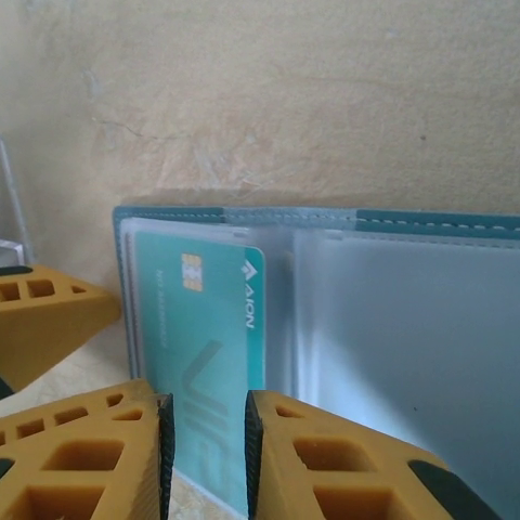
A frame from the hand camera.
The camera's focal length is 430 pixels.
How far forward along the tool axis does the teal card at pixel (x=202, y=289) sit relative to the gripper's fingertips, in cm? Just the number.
4.1
